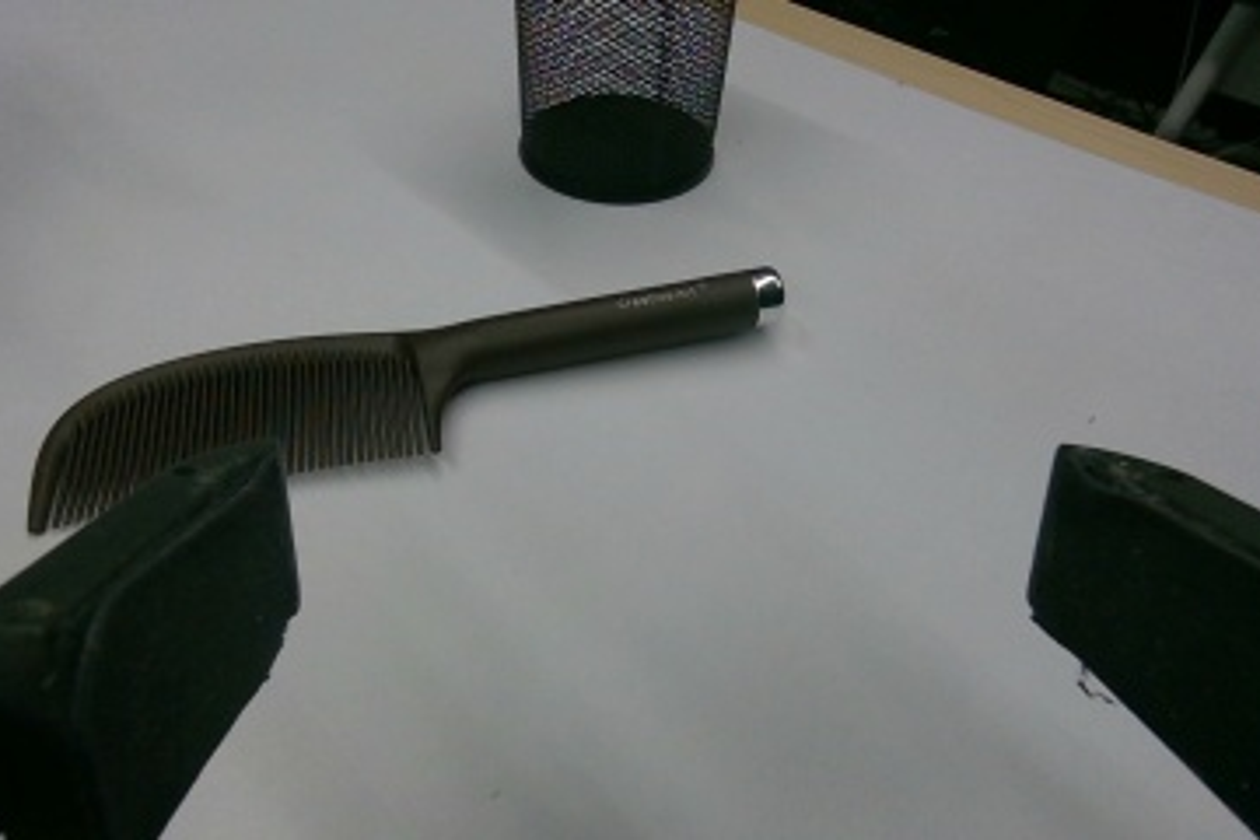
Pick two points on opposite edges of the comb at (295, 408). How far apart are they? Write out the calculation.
True size ≈ 20.8 cm
Edges: (37, 459), (758, 317)
Apparent size = √((758 - 37)² + (459 - 317)²) = 735 px
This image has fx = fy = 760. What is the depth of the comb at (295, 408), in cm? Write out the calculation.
Distance = focal length · true size / apparent size = 760 · 20.8 / 735 = 21.5 cm
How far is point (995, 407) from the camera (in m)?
0.233
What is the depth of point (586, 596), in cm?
18.6
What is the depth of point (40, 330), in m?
0.243
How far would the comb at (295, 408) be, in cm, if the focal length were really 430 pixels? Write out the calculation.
Distance = focal length · true size / apparent size = 430 · 20.8 / 735 = 12.2 cm
